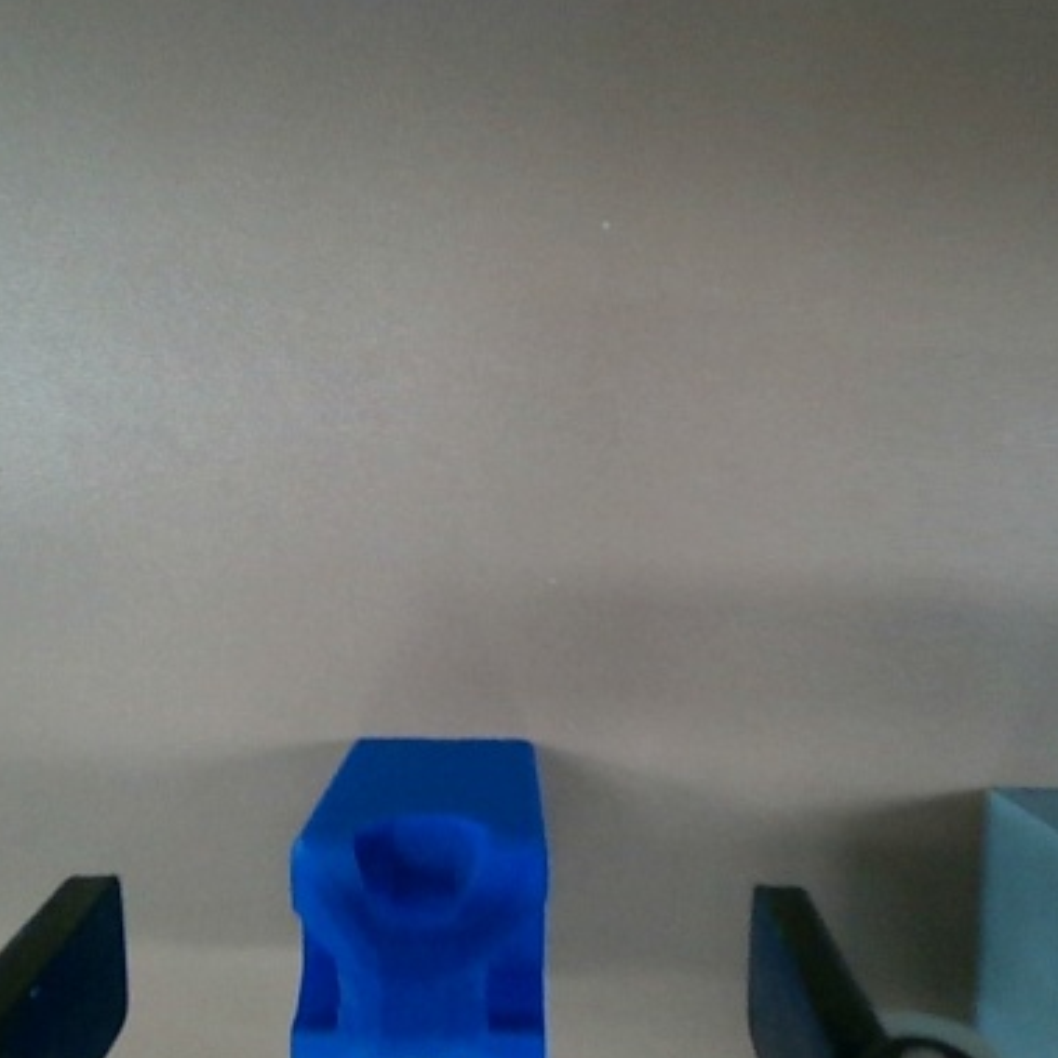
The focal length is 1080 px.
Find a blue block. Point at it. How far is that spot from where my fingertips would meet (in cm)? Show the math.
Where the fingertips would meet: at (455, 882), depth ≈ 15.5 cm
Blue block: at (420, 852), depth ≈ 19.5 cm
Forward = object depth − fingertip depth = 19.5 − 15.5 = 4.0 cm
Right of the fingertips ≈ -0.9 cm
Down from the fingertips ≈ 0.9 cm
Straight-line distance = √(forward² + right² + down²) = √(4.0² + (-0.9)² + 0.9²) = 4.2 cm
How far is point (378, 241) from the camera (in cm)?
26.5
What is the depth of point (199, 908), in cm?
26.7
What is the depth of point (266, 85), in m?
0.264
